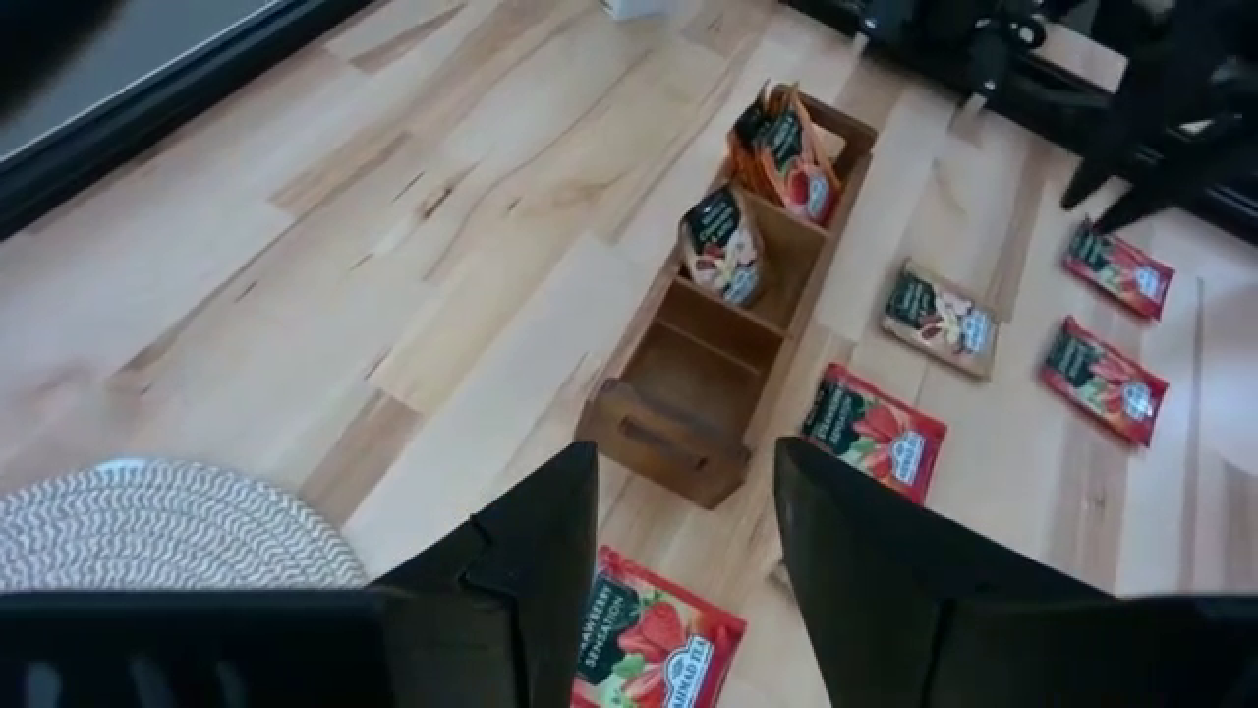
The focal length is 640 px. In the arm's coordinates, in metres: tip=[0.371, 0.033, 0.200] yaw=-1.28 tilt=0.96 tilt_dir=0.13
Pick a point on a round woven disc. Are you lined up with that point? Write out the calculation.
Round woven disc: pixel (160, 522)
Spot straight below the gripper: (550, 660)
Error right in the image ≈ -0.165 m
Error up in the image ≈ 0.044 m
Image right, in the arm's axes = (cos(yaw), sin(yaw)) = (cos(-1.28), sin(-1.28)) = (0.287, -0.958)
Image up, in the arm's axes = (-sin(yaw), cos(yaw)) = (0.958, 0.287)
Move = error right × image right + error up × image up = -0.165 × (0.287, -0.958) + 0.044 × (0.958, 0.287) = (-0.005, 0.171) m
New position = tip + move = (0.371, 0.033) + (-0.005, 0.171) = (0.366, 0.204) m
Length of the move = √((-0.005)² + 0.171²) = 0.171 m
Lined up (within 0.02 m)? 0.171 ≥ 0.02, so no
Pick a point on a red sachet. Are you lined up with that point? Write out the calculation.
Red sachet: pixel (659, 640)
Spot straight below the gripper: (550, 660)
Error right in the image ≈ 0.047 m
Error up in the image ≈ 0.009 m
Image right, in the arm's axes = (cos(yaw), sin(yaw)) = (cos(-1.28), sin(-1.28)) = (0.287, -0.958)
Image up, in the arm's axes = (-sin(yaw), cos(yaw)) = (0.958, 0.287)
Move = error right × image right + error up × image up = 0.047 × (0.287, -0.958) + 0.009 × (0.958, 0.287) = (0.022, -0.042) m
New position = tip + move = (0.371, 0.033) + (0.022, -0.042) = (0.393, -0.009) m
Length of the move = √(0.022² + (-0.042)²) = 0.047 m
Lined up (within 0.02 m)? 0.047 ≥ 0.02, so no
